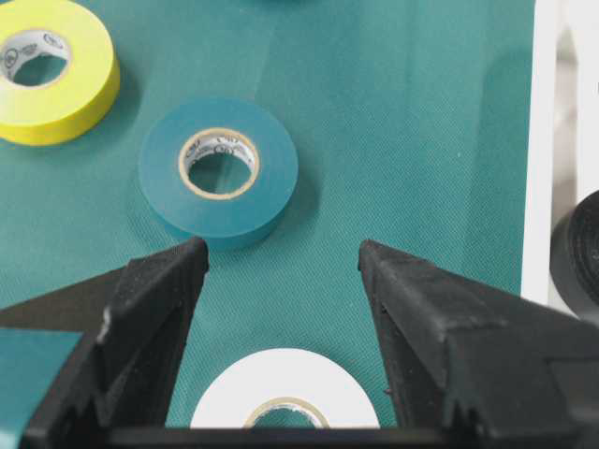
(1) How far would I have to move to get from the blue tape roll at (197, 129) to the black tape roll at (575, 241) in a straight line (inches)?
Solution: 7.0 inches
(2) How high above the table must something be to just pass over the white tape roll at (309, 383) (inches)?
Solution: 0.7 inches
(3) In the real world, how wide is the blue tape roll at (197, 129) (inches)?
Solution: 2.8 inches
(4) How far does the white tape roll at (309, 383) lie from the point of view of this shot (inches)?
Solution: 9.5 inches
